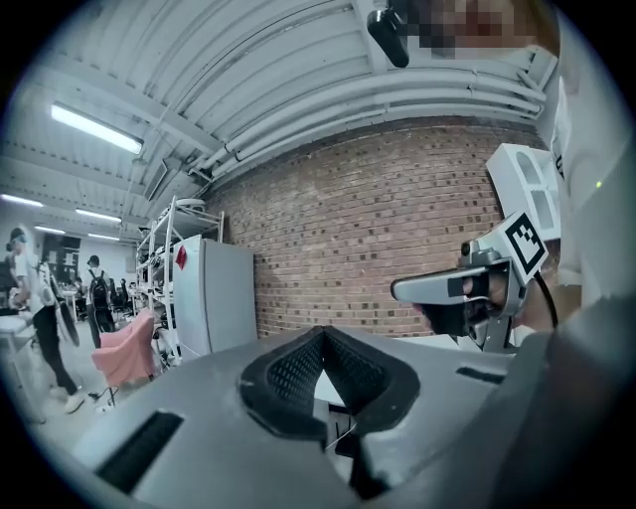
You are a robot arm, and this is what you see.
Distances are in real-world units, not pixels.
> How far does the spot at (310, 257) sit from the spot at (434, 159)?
~130.7 cm.
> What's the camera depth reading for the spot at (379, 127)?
~110.7 cm.
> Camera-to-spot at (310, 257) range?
~122.0 cm.
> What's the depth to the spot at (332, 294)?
~112.2 cm.
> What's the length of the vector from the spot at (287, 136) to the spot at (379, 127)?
~87.6 cm.
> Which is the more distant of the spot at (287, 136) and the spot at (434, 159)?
The spot at (287, 136).
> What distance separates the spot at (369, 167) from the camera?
~110.6 cm.
